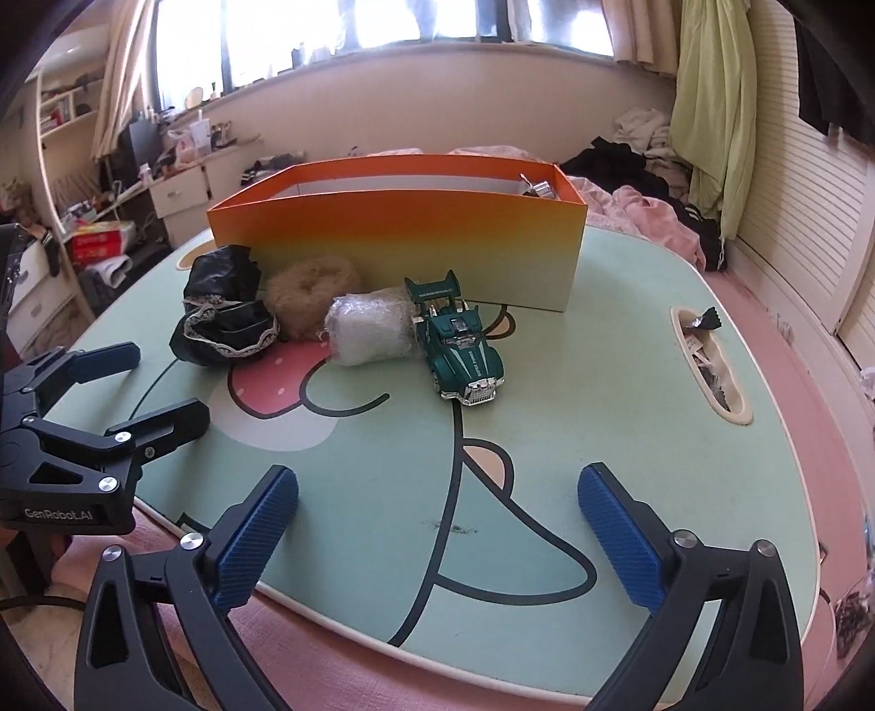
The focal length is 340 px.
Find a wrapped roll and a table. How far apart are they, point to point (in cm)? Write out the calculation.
Wrapped roll: pixel (369, 326), depth ≈ 17.1 cm
Table: pixel (575, 411), depth ≈ 16.1 cm
Gap across the image ≈ 11.4 cm
Depth gap = 17.1 − 16.1 = 1.0 cm
Total distance = √(gap across the image² + depth gap²) = √(11.4² + 1.0²) = 11.4 cm
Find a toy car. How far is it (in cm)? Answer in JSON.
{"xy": [462, 350], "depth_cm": 16.2}
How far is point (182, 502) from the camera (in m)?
0.112
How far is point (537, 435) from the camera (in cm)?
15.2
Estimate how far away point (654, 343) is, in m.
0.200
